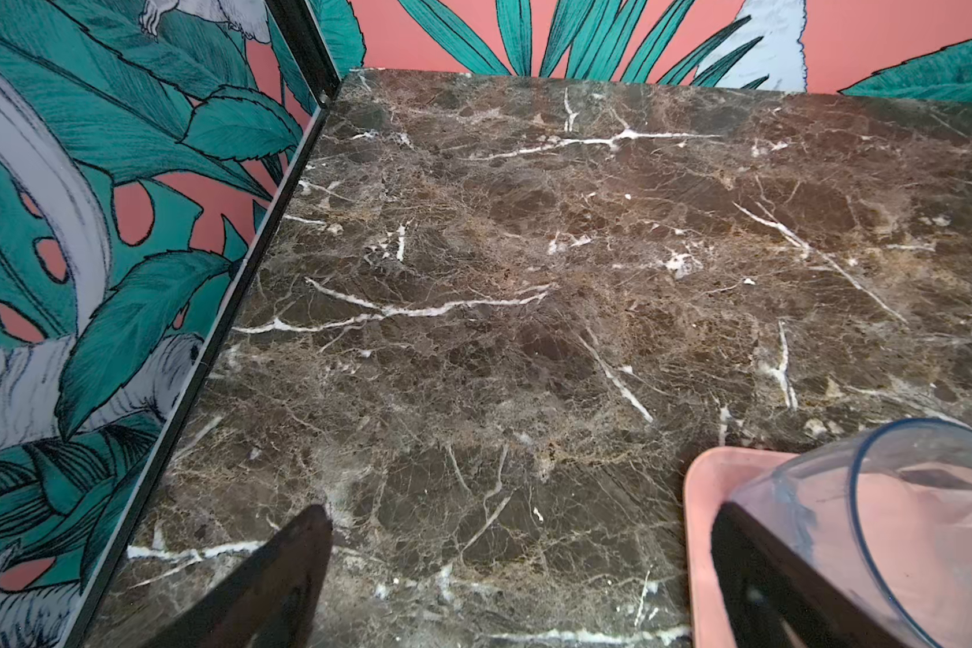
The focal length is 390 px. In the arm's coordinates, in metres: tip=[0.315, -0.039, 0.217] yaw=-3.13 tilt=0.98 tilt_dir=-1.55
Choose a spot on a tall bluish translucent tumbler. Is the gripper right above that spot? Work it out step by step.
Tall bluish translucent tumbler: at (930, 533)
Where the gripper would land: (516, 533)
Offset right in the image: about 0.199 m
Offset up in the image: about -0.002 m
Image right, in the arm's axes = (cos(yaw), sin(yaw)) = (cos(-3.13), sin(-3.13)) = (-1.000, -0.012)
Image up, in the arm's axes = (-sin(yaw), cos(yaw)) = (0.012, -1.000)
Move = offset right * image right + offset up * image up = 0.199 * (-1.000, -0.012) + (-0.002) * (0.012, -1.000) = (-0.199, 0.000) m
Goal = tip + move = (0.315, -0.039) + (-0.199, 0.000) = (0.116, -0.039) m
Distance to move = sqrt((-0.199)^2 + 0.000^2) = 0.199 m
Lined up (within 0.02 m)? 0.199 >= 0.02, so no
